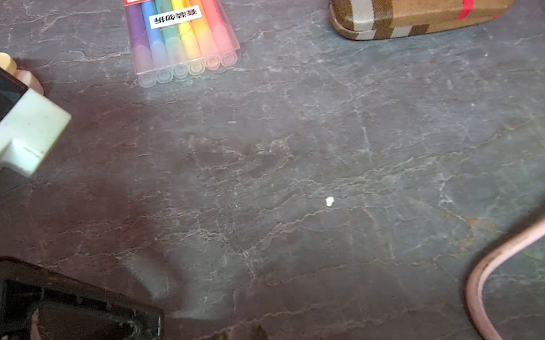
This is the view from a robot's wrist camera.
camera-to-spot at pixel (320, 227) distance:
20.7 centimetres
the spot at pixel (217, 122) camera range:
24.5 centimetres
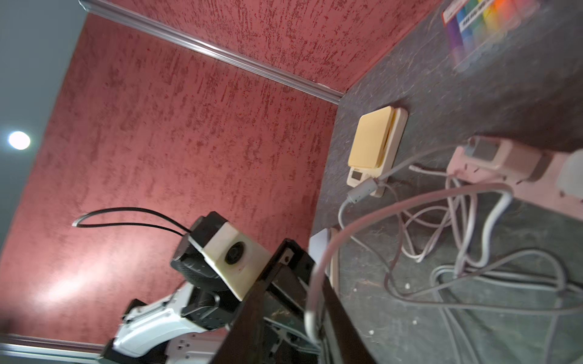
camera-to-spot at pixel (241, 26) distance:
62.9 centimetres
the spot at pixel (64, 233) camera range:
65.0 centimetres
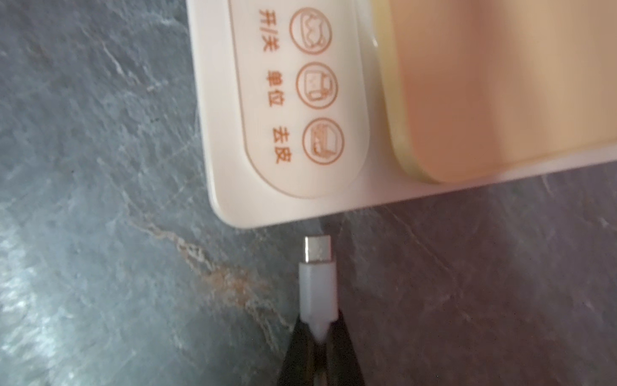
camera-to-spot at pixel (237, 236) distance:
9.3 centimetres
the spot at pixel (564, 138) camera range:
8.5 centimetres
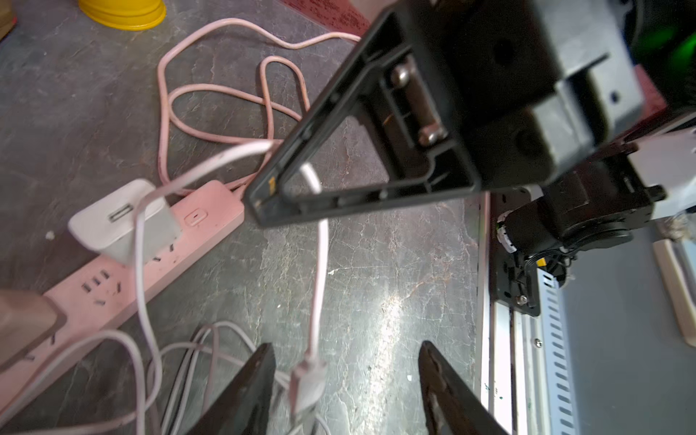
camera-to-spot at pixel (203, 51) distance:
33.6 centimetres
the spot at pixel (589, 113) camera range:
6.2 centimetres
